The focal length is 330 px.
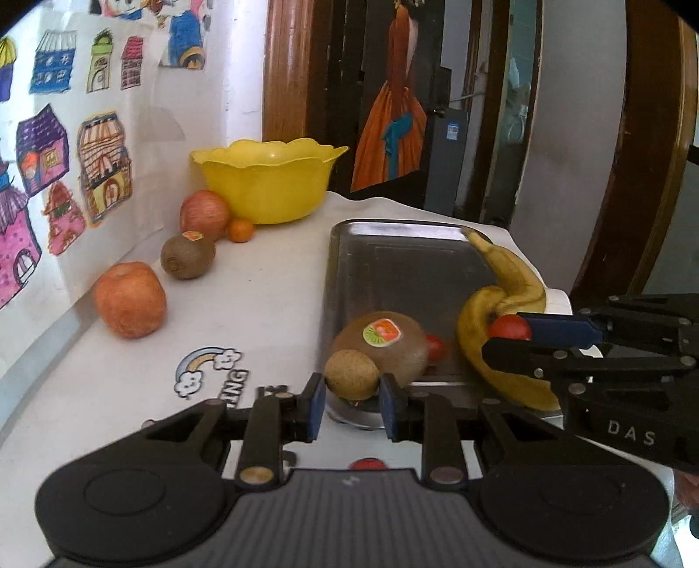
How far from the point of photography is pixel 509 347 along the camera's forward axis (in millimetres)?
141

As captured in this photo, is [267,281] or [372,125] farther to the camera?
[372,125]

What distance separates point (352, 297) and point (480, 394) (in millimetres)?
145

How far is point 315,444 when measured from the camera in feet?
0.58

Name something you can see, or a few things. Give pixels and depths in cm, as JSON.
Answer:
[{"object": "small orange", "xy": [241, 230], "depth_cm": 37.7}, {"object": "small round tan fruit", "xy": [352, 374], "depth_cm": 14.7}, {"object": "sticker", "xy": [383, 333], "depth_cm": 18.8}, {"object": "metal tray", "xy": [393, 262], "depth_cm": 36.0}, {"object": "kiwi", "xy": [188, 256], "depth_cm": 28.7}, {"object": "yellow bowl", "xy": [267, 179], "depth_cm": 35.2}]

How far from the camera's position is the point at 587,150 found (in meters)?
0.85

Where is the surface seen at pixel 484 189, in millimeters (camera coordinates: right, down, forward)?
(987, -847, 2172)

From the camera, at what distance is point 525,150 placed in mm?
1346

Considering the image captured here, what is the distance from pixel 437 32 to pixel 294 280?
1353 millimetres

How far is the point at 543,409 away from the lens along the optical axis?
18.4cm

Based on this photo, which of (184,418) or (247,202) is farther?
(247,202)

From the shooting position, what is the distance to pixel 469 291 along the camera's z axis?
0.32 m

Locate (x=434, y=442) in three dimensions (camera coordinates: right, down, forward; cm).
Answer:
(2.0, 3.4, 7.3)

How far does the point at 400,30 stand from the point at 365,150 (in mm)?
448

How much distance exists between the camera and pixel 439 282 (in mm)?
333

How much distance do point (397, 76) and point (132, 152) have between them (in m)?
0.89

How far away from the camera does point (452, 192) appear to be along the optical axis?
187.9 cm

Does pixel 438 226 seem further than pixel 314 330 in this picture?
Yes
